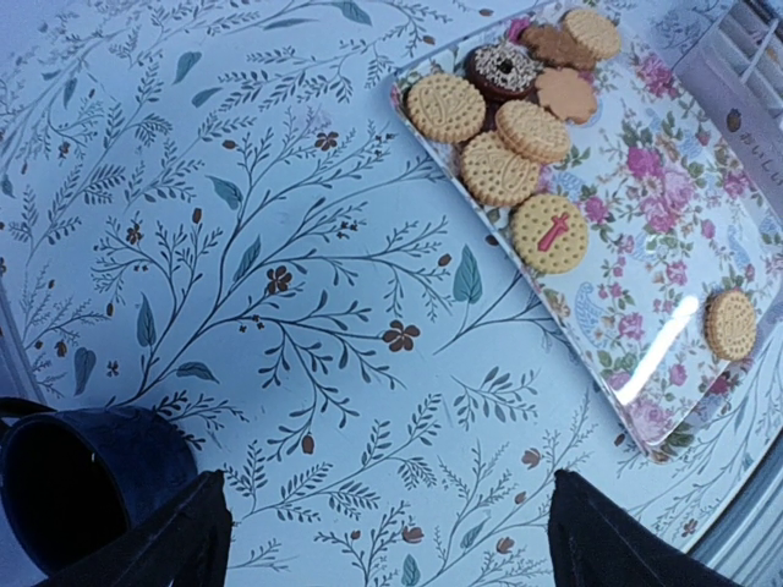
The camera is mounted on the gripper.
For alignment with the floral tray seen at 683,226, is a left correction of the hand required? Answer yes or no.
No

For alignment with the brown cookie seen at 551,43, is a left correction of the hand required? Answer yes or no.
No

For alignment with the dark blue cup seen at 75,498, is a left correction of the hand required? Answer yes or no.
Yes

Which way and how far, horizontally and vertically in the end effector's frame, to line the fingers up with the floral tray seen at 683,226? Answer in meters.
0.202 meters to the right and 0.024 meters up

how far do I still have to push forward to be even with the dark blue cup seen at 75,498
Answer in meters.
Approx. 0.034 meters

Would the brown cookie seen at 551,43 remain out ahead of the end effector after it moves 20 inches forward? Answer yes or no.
No

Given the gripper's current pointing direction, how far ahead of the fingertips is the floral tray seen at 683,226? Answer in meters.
Approx. 0.169 meters

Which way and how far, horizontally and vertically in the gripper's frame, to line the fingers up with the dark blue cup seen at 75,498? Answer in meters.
0.169 meters to the left and 0.085 meters down

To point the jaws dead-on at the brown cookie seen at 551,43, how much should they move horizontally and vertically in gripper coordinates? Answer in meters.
0.113 meters to the right and 0.138 meters up

